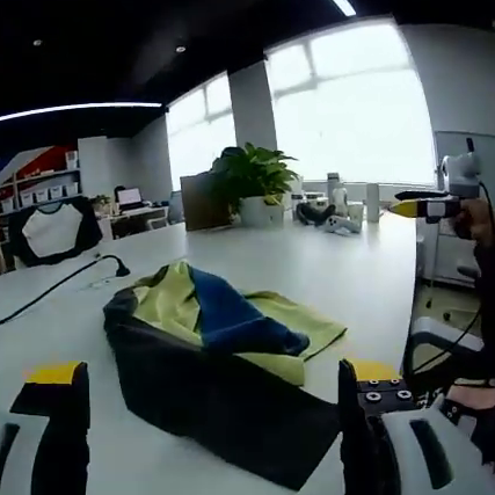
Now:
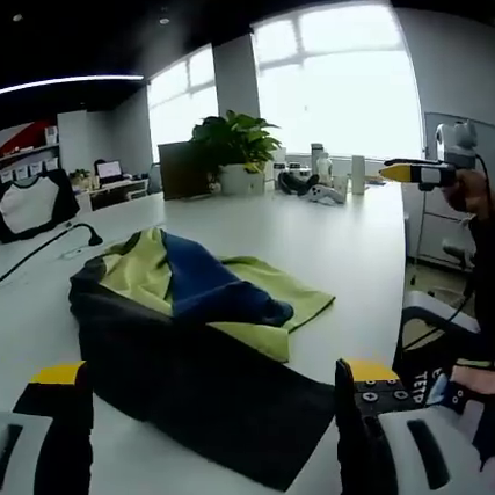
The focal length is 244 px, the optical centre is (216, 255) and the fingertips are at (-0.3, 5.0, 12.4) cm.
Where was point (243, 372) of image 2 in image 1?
[266, 395]
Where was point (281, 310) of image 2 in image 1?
[298, 340]
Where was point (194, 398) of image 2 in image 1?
[224, 416]
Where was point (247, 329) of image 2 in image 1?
[269, 359]
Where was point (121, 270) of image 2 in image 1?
[151, 302]
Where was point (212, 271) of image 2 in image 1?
[237, 306]
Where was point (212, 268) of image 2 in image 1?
[237, 303]
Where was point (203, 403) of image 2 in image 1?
[232, 421]
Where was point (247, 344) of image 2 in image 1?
[269, 372]
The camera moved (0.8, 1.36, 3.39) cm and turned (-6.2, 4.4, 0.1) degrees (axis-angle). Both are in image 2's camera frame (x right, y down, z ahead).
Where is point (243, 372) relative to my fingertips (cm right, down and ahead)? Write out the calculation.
Match in image 1: (266, 395)
Lens distortion: too large to triangulate
Estimated depth: about 17.0 cm
Right of the camera: about 2.1 cm
Down from the camera: about 9.0 cm
From the fingertips = (right, down, depth) - fingertips = (2.1, 9.0, 17.0) - (-0.3, 5.0, 12.4) = (2.4, 4.0, 4.6) cm
If I closed now, would that point be between the fingertips? no
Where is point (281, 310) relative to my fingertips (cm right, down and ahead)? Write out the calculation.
Match in image 1: (298, 340)
Lens distortion: too large to triangulate
Estimated depth: about 22.6 cm
Right of the camera: about 6.3 cm
Down from the camera: about 5.3 cm
From the fingertips = (right, down, depth) - fingertips = (6.3, 5.3, 22.6) - (-0.3, 5.0, 12.4) = (6.6, 0.3, 10.2) cm
If I closed now, would that point be between the fingertips? no
